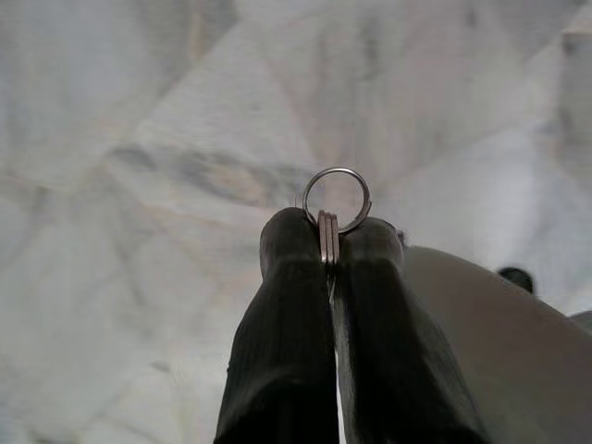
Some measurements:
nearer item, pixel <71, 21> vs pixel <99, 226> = pixel <99, 226>
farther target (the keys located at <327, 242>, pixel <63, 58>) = pixel <63, 58>
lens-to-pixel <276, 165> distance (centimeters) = 64.0
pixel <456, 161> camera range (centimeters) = 62.0
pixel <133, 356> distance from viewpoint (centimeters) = 66.9
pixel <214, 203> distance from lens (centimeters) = 64.8
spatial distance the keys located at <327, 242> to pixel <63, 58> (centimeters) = 92.1
